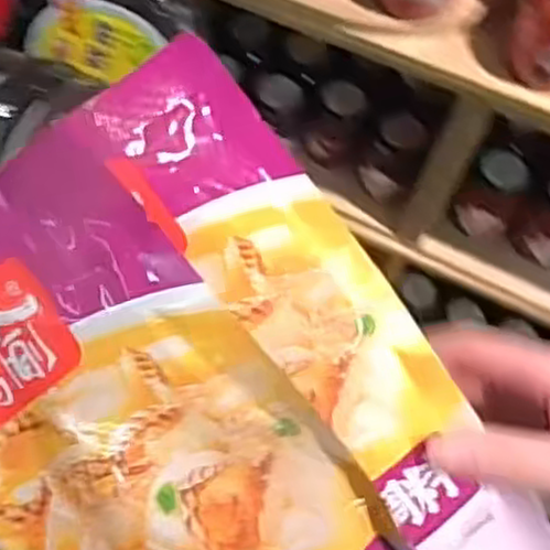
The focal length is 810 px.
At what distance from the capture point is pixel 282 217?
1.151 ft

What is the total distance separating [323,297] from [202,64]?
0.372 ft

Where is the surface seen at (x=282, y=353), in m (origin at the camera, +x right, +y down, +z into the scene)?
(0.002, 0.033, 0.361)

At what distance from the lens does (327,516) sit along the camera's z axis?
33.5 cm

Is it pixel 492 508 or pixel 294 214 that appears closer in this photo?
pixel 294 214

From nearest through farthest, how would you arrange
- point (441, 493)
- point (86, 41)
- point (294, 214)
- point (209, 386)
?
point (209, 386) → point (294, 214) → point (441, 493) → point (86, 41)

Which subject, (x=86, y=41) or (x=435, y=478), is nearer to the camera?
(x=435, y=478)

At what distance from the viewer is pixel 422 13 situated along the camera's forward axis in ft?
2.257

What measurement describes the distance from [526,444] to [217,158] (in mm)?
184

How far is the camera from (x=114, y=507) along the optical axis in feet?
1.118

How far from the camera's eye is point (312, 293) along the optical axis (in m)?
0.358

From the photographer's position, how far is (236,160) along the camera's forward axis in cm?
34.7

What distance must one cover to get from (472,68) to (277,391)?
0.473 meters

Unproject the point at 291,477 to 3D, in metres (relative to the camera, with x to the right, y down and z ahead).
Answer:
(0.005, 0.079, 0.334)

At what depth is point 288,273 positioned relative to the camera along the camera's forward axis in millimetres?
354

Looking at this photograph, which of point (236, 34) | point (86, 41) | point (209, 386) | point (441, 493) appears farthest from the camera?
point (236, 34)

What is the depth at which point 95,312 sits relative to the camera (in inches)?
12.22

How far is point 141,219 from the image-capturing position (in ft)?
0.977

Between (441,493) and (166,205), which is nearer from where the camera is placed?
(166,205)

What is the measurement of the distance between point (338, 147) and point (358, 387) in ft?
2.097

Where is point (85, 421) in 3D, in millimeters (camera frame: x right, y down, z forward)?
(-77, 59, 329)

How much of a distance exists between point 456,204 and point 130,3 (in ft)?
1.403

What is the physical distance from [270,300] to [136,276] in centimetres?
7.3
